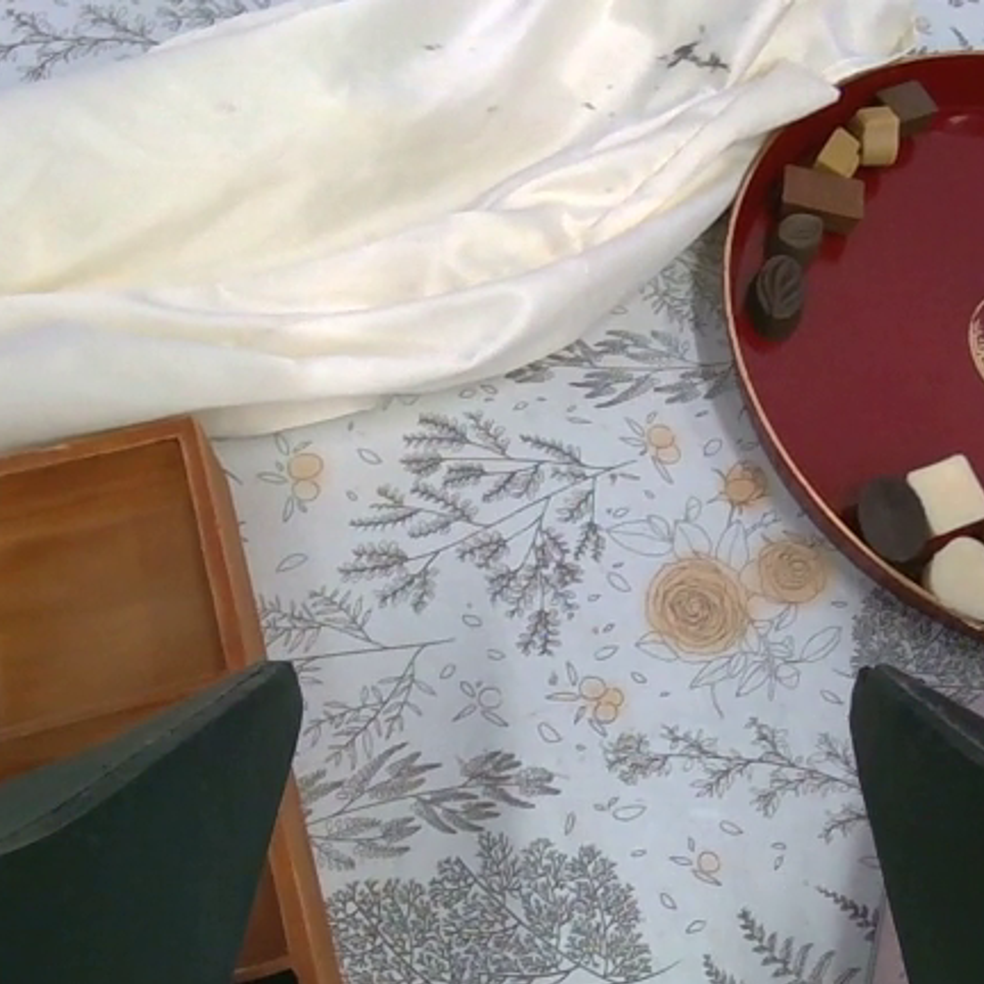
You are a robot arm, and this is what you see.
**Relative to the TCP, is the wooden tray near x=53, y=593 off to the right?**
No.

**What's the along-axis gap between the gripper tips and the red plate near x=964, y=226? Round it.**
Approximately 13 inches.

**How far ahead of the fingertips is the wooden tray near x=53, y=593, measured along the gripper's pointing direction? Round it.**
Approximately 5 inches.

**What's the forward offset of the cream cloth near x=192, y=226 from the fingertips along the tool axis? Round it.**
Approximately 10 inches.

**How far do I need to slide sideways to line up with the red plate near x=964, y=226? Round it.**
Right: 7 inches.

